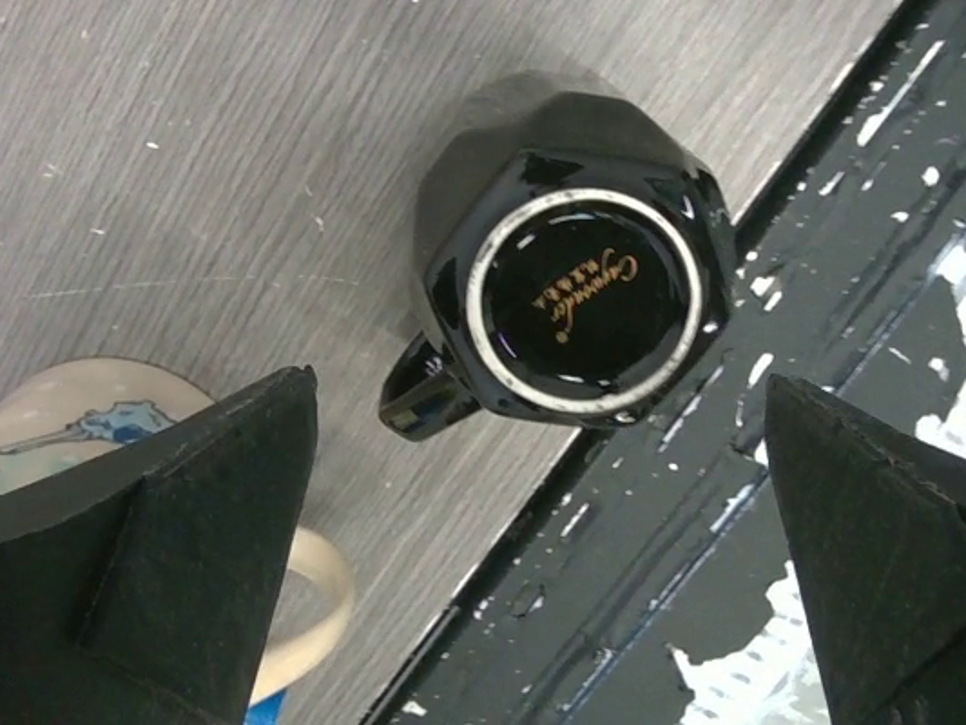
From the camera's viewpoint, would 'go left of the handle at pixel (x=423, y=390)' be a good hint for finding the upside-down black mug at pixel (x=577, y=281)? no
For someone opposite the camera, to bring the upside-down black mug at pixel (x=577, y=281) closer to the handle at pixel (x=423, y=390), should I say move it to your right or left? right
